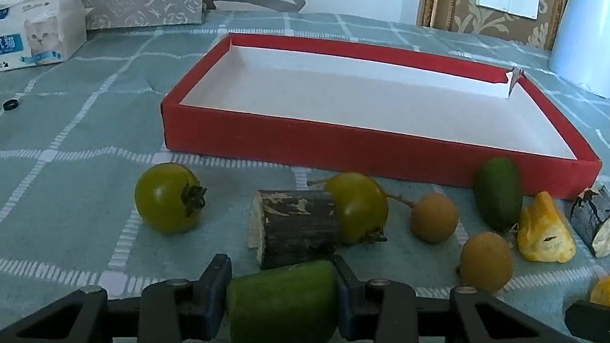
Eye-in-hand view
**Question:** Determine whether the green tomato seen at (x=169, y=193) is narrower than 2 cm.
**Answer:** no

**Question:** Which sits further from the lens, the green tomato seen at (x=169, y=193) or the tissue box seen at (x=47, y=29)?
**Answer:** The tissue box is more distant.

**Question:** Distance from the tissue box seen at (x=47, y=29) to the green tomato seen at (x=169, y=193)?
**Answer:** Somewhere around 33.7 cm.

